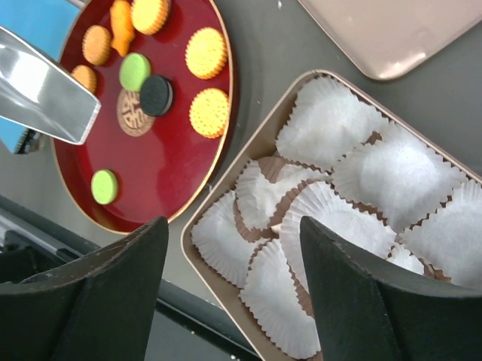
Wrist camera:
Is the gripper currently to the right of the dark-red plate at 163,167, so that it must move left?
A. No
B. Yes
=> B.
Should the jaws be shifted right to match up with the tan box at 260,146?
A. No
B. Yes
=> B.
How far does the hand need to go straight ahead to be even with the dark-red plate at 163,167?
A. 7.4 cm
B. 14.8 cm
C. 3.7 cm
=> B.
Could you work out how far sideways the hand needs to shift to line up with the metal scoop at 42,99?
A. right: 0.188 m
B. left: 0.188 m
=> B.
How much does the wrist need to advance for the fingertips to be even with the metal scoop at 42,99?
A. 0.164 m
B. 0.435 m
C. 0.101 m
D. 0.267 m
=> A.
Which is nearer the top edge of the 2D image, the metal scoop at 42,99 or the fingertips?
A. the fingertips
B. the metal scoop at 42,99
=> B.
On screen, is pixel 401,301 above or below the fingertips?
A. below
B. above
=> A.
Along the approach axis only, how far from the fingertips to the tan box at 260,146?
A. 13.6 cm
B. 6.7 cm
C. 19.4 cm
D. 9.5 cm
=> D.
